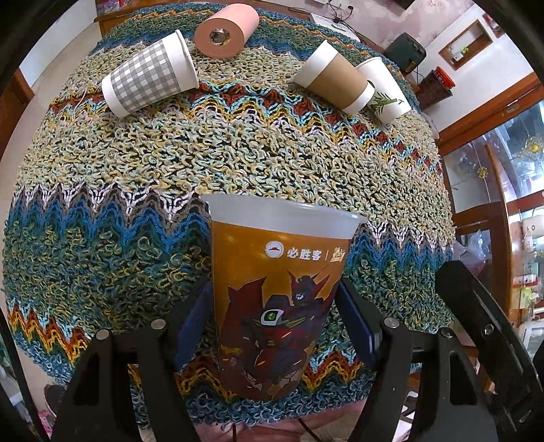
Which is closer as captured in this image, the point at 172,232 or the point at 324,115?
the point at 172,232

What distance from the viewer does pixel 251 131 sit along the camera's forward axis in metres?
0.186

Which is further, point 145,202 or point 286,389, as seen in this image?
point 145,202

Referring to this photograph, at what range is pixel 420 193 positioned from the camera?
23.8 cm

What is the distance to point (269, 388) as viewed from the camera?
0.290ft

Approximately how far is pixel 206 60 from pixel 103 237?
233 mm

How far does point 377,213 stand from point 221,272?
0.186 m

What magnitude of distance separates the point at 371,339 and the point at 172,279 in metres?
0.138

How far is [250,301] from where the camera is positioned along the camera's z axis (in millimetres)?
81

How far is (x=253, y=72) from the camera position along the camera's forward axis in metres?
0.203

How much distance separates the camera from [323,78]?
0.176 metres

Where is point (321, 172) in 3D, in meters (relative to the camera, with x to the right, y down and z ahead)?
(0.047, -0.054, 0.197)

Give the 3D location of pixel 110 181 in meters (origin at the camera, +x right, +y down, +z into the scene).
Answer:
(-0.143, -0.041, 0.139)

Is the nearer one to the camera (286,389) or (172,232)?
(286,389)

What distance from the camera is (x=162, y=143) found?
15.8 centimetres

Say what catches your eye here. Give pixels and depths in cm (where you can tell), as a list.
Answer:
- grey checked cup [149,78]: 11.9 cm
- brown-sleeved cup [336,81]: 17.6 cm
- pink tumbler [224,30]
- white leaf-print cup [386,90]: 19.6 cm

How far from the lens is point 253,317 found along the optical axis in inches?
3.22

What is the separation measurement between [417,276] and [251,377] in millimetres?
229
